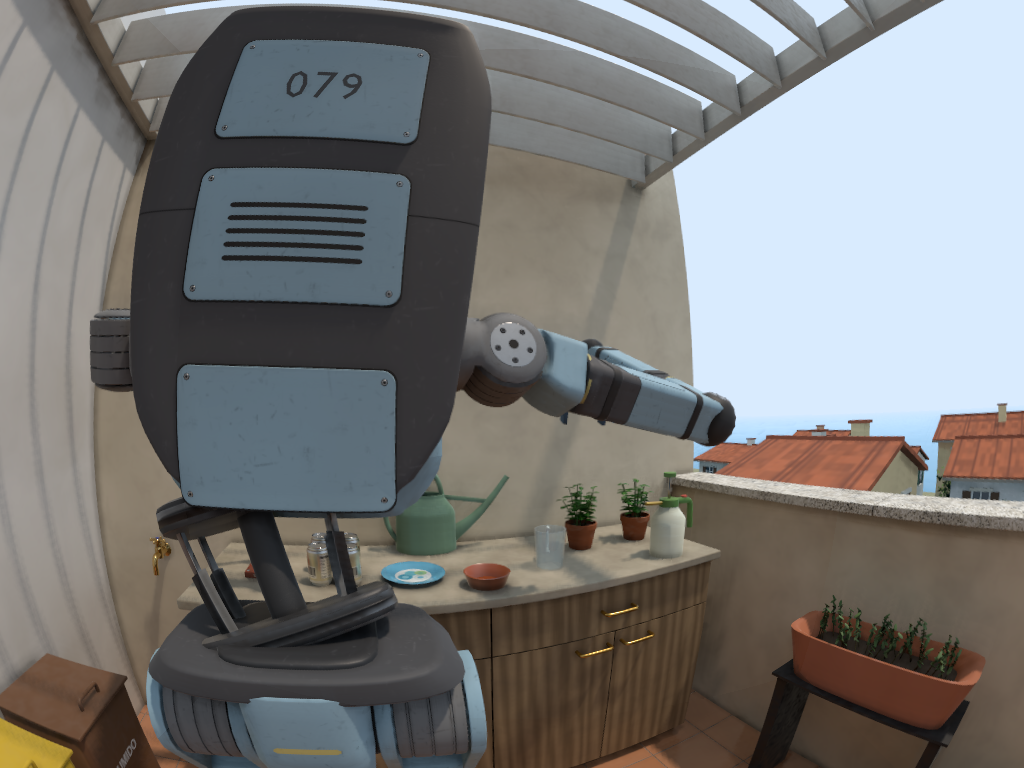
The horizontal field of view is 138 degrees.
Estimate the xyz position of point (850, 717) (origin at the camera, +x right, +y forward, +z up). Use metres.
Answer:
(1.131, 0.780, -1.114)

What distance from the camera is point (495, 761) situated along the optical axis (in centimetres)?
97.9

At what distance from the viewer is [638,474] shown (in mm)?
1815

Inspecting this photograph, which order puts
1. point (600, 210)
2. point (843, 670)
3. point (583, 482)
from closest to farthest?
point (843, 670) → point (583, 482) → point (600, 210)

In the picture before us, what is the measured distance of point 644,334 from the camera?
187.5 centimetres

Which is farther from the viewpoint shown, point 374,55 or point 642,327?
point 642,327

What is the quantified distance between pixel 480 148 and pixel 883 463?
11.973 metres

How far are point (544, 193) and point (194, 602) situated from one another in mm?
1941

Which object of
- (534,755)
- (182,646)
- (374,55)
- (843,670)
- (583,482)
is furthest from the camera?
(583,482)

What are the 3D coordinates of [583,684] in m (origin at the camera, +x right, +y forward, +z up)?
(0.225, 1.098, -0.945)

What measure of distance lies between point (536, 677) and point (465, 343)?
3.455ft

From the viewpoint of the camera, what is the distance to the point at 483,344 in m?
0.557

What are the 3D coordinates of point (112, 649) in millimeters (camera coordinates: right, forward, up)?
(-1554, 892, -1033)

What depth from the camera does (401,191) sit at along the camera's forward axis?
0.428 m

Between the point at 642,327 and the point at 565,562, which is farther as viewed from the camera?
the point at 642,327

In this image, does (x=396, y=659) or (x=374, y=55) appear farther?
(x=374, y=55)

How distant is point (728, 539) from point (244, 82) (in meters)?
1.946

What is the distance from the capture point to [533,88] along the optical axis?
136.8 centimetres

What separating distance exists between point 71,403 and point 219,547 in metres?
0.767

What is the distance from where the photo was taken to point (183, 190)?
1.125 ft

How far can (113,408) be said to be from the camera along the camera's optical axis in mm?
1095

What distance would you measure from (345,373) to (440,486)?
1.079 meters

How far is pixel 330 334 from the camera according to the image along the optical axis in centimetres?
41.4
